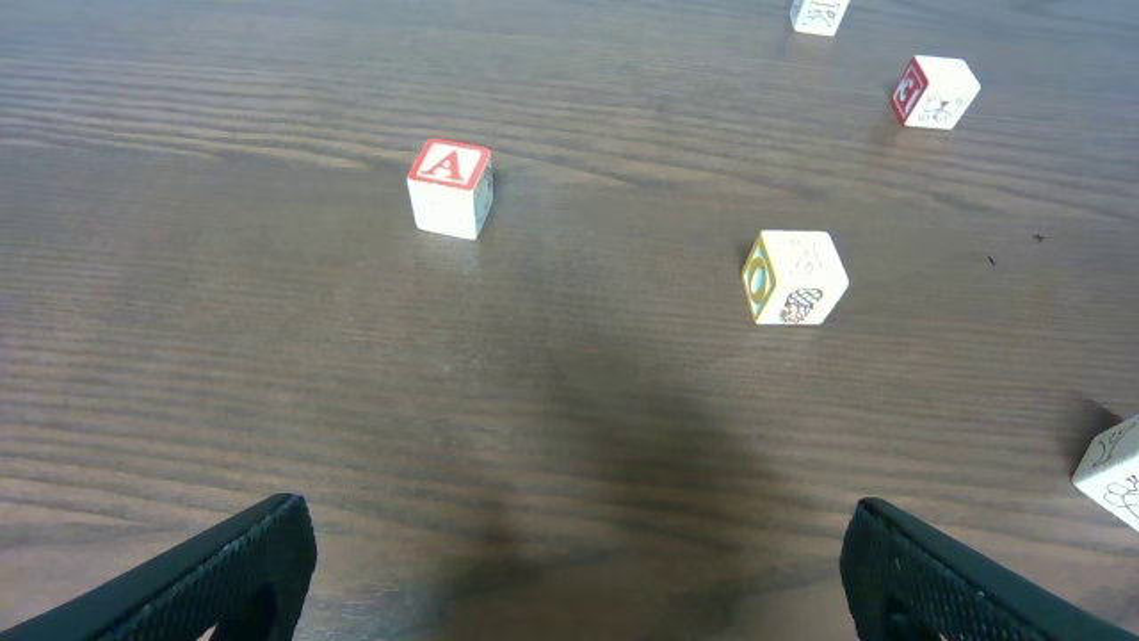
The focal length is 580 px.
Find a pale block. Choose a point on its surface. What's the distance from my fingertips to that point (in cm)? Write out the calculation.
Where the fingertips would meet: at (568, 526), depth ≈ 9.5 cm
Pale block: at (796, 282), depth ≈ 23.0 cm
Ahead = object depth − fingertip depth = 23.0 − 9.5 = 13.5 cm
Right of the fingertips ≈ 8.9 cm
Down from the fingertips ≈ -4.9 cm
Distance = √(ahead² + right² + down²) = √(13.5² + 8.9² + (-4.9)²) = 16.9 cm
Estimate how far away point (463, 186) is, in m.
0.248
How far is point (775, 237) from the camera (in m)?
0.243
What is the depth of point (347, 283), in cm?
25.1
